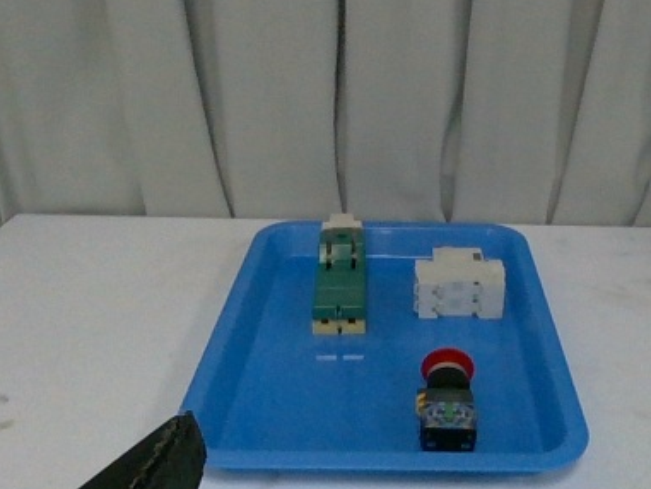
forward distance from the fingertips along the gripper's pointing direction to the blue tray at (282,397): 0.31 m
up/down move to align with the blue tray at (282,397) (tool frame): 0.26 m down
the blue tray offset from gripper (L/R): 0.10 m to the left
